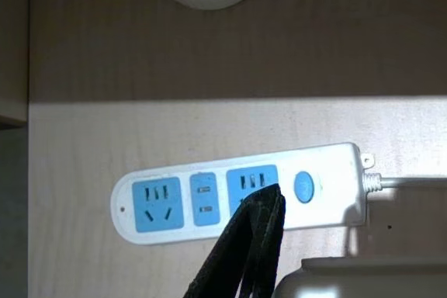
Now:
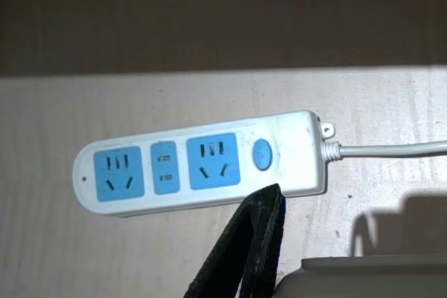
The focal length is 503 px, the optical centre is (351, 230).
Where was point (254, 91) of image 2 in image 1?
[293, 120]
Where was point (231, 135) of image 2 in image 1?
[272, 167]
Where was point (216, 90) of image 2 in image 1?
[254, 118]
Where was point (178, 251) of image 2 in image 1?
hidden
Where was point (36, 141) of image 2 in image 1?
[70, 168]
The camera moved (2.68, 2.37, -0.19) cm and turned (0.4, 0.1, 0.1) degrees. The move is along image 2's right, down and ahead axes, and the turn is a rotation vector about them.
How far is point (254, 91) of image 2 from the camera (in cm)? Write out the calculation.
Match in image 1: (293, 120)
Lens distortion: small
With the camera's turn undone = (293, 120) rotated by (-0.4, -0.1, -0.1) degrees = (292, 124)
Disparity in x = 292 - 254 = 38 px
Pixels from centre = 292 - 351 = -59 px
Depth = (focal length * move right - pixels from centre * move ahead) / disparity = (503 * 2.68 - (-59) * (-0.19)) / 38 = (1348.04 - 11.21) / 38 = 1336.83 / 38 = 35.2 cm
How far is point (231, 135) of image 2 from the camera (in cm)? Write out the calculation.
Match in image 1: (272, 167)
Lens distortion: small
With the camera's turn undone = (272, 167) rotated by (-0.4, -0.1, -0.1) degrees = (271, 171)
Disparity in x = 271 - 231 = 40 px
Pixels from centre = 271 - 351 = -80 px
Depth = (focal length * move right - pixels from centre * move ahead) / disparity = (503 * 2.68 - (-80) * (-0.19)) / 40 = (1348.04 - 15.2) / 40 = 1332.84 / 40 = 33.3 cm
